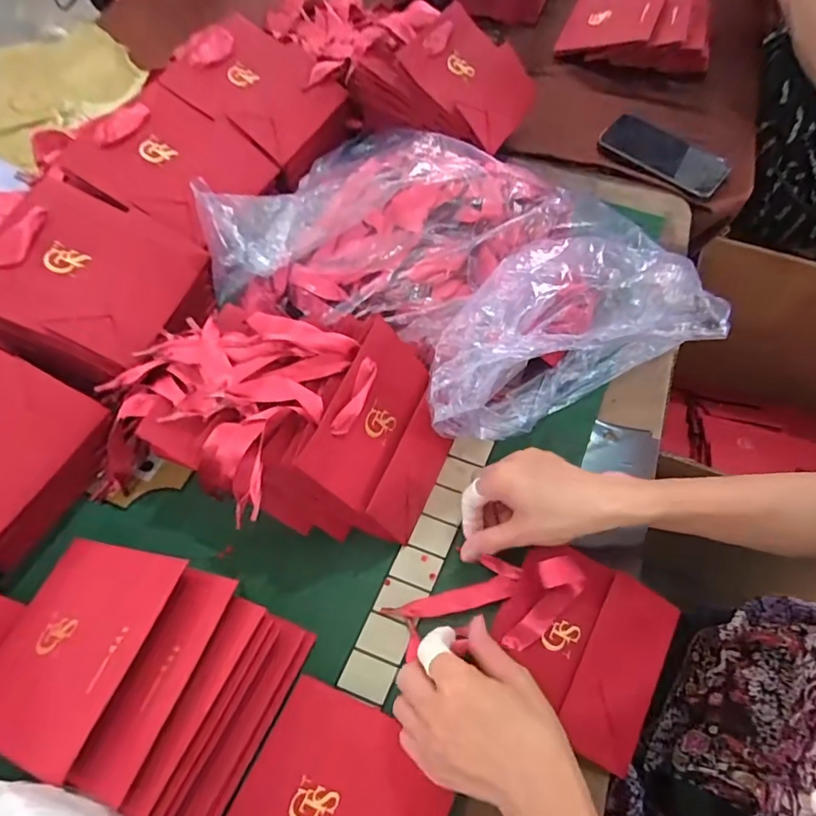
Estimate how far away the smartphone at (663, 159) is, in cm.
67.4
